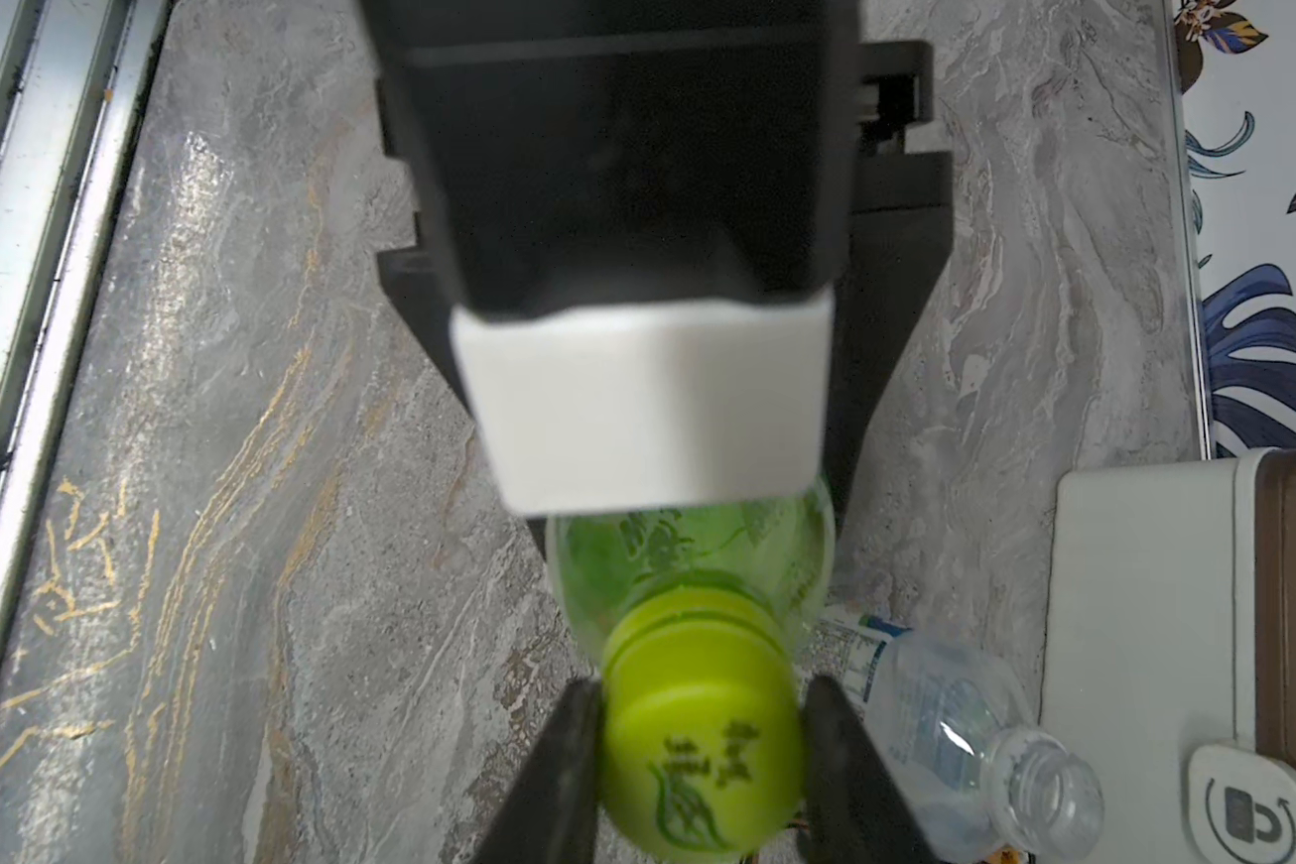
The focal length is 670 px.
camera to the green bottle distance pls
A) 96 mm B) 45 mm
A)
camera to the yellow-green cap distance pls
A) 28 mm B) 144 mm C) 83 mm D) 48 mm
C)
How wide do my fingers need to spread to hold the yellow-green cap?
A) 25 mm B) 13 mm C) 95 mm D) 49 mm
A)
